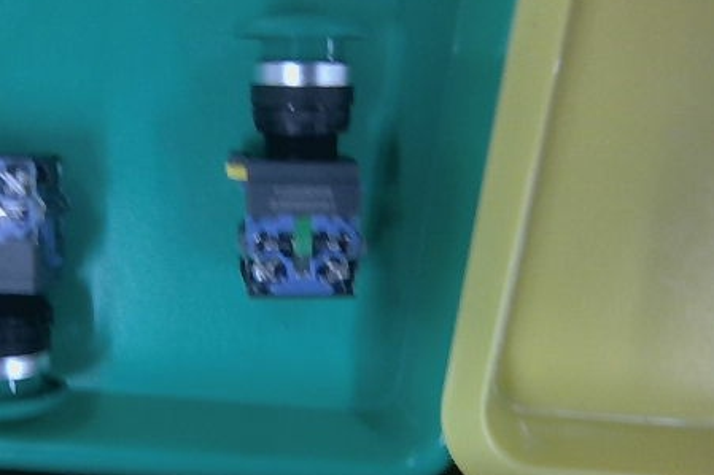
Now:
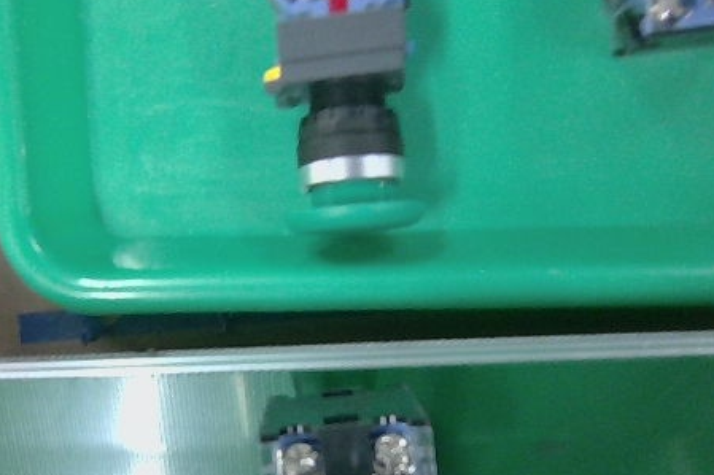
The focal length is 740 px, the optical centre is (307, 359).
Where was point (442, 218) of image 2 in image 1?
[100, 384]
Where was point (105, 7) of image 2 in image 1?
out of view
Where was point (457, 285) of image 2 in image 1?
[90, 464]
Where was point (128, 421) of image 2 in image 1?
out of view
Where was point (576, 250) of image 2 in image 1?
[198, 435]
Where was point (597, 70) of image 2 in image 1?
[234, 280]
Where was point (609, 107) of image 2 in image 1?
[243, 311]
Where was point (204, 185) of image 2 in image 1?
out of view
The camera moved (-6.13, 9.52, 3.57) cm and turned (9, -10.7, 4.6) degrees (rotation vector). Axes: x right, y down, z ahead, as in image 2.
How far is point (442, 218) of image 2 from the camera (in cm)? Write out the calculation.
Same point in image 1: (100, 384)
Lens distortion: small
Without the rotation = (100, 384) rotated by (-9, 10.7, -4.6) degrees = (248, 510)
Disparity in y = 510 − 218 = 292 px
Pixels from centre = 510 − 359 = 151 px
Depth = (focal length × move down − pixels from centre × move ahead) / disparity = (740 × 9.52 − 151 × 3.57) / 292 = (7044.8 − 539.07) / 292 = 6505.73 / 292 = 22.3 cm
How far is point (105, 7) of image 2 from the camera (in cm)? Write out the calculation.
Same point in image 1: out of view, so can't triangulate
Depth ≈ 22.2 cm
